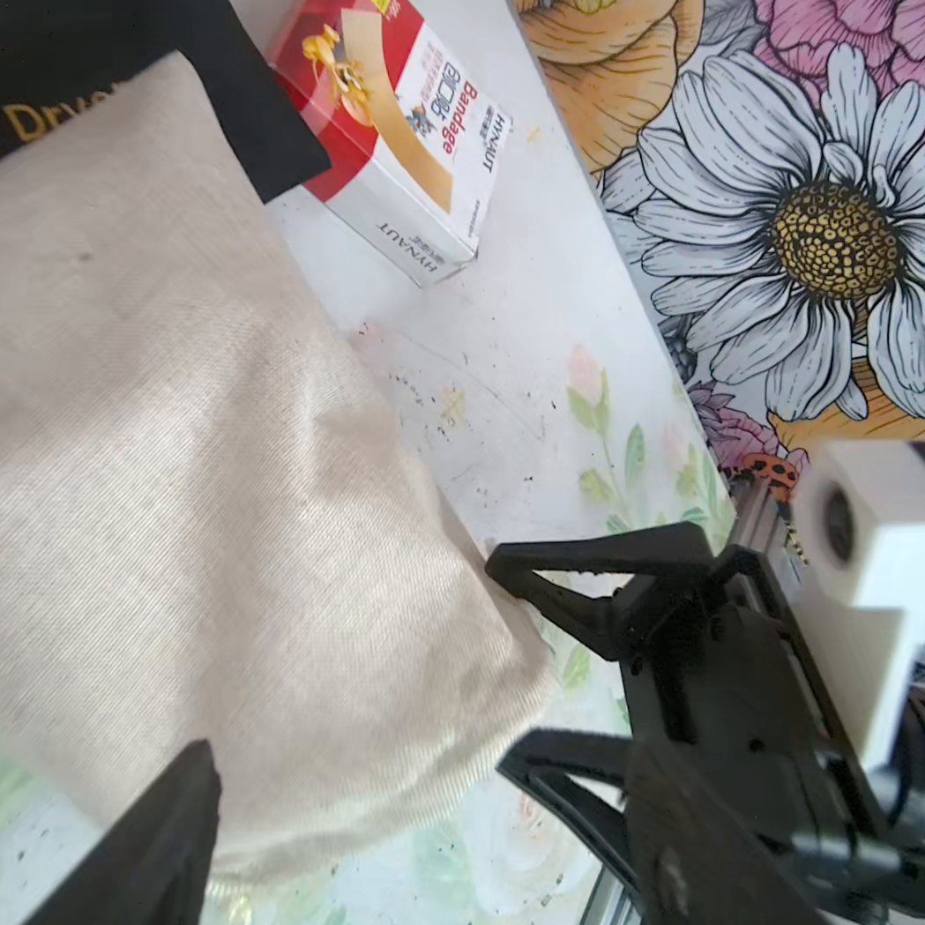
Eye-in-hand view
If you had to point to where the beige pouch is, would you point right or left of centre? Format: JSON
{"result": "left"}
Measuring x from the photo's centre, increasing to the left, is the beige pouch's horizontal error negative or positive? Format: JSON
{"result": "positive"}
